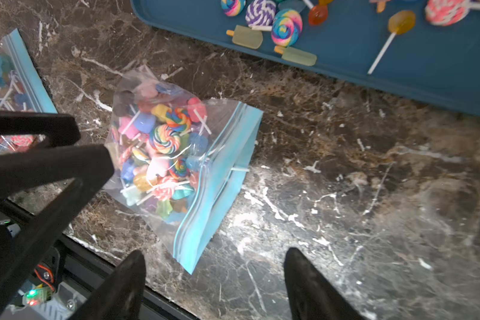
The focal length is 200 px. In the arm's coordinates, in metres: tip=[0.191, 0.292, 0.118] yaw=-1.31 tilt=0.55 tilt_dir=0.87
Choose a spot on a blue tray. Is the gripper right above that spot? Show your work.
Blue tray: pixel (439, 66)
Going straight down, the gripper lands at: (251, 198)
Error right in the picture ≈ 0.137 m
Error up in the picture ≈ 0.104 m
Picture right, in the arm's axes = (cos(yaw), sin(yaw)) = (cos(-1.31), sin(-1.31)) = (0.258, -0.966)
Picture up, in the arm's axes = (-sin(yaw), cos(yaw)) = (0.966, 0.258)
Move = error right × picture right + error up × picture up = 0.137 × (0.258, -0.966) + 0.104 × (0.966, 0.258) = (0.136, -0.106) m
Goal = tip + move = (0.191, 0.292) + (0.136, -0.106) = (0.327, 0.186) m
Length of the move = √(0.136² + (-0.106)²) = 0.172 m
Lined up (within 0.02 m)? 0.172 ≥ 0.02, so no
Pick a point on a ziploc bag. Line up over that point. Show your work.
Ziploc bag: pixel (178, 141)
Going straight down, the gripper lands at: (251, 198)
Error right in the picture ≈ -0.067 m
Error up in the picture ≈ 0.053 m
Picture right, in the arm's axes = (cos(yaw), sin(yaw)) = (cos(-1.31), sin(-1.31)) = (0.258, -0.966)
Picture up, in the arm's axes = (-sin(yaw), cos(yaw)) = (0.966, 0.258)
Move = error right × picture right + error up × picture up = -0.067 × (0.258, -0.966) + 0.053 × (0.966, 0.258) = (0.034, 0.078) m
Goal = tip + move = (0.191, 0.292) + (0.034, 0.078) = (0.225, 0.370) m
Length of the move = √(0.034² + 0.078²) = 0.085 m
Lined up before the move (within 0.02 m)? 0.085 ≥ 0.02, so no
